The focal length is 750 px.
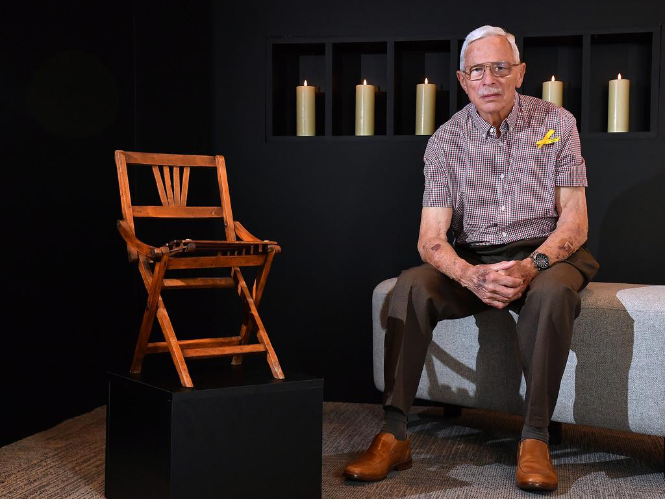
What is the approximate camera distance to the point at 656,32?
2738mm

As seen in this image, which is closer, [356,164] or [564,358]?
[564,358]

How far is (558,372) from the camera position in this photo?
1925 mm

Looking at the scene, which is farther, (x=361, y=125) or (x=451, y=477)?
(x=361, y=125)

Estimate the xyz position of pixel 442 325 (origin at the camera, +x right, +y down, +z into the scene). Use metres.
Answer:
(0.34, 0.24, 2.32)

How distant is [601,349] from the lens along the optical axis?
2.04 m

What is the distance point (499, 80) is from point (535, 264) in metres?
0.59

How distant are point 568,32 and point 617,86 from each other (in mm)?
280

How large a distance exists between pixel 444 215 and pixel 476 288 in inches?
14.2

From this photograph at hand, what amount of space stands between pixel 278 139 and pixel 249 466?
1628 millimetres

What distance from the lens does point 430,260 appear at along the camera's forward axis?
223 centimetres

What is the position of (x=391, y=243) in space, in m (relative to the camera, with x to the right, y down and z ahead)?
(0.23, -0.02, 2.98)

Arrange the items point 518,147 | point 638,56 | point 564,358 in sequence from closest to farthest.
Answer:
point 564,358 → point 518,147 → point 638,56

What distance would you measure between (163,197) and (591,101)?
177 centimetres

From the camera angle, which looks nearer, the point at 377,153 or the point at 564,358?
the point at 564,358

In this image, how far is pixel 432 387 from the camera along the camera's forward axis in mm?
2355

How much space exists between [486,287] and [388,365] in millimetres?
344

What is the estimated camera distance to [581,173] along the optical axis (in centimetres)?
223

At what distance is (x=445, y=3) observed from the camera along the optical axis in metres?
2.91

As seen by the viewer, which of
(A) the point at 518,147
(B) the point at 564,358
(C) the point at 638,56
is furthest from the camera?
(C) the point at 638,56

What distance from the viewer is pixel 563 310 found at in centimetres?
191

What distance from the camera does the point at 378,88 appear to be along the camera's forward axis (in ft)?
10.3

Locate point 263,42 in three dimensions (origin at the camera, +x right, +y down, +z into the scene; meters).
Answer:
(-0.28, -0.84, 3.04)
